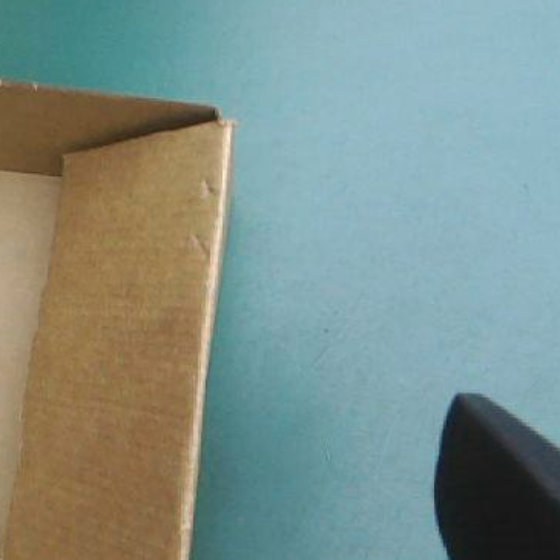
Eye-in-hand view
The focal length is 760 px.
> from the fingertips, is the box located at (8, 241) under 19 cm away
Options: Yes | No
No
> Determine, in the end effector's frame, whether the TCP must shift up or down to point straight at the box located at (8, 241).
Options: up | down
down
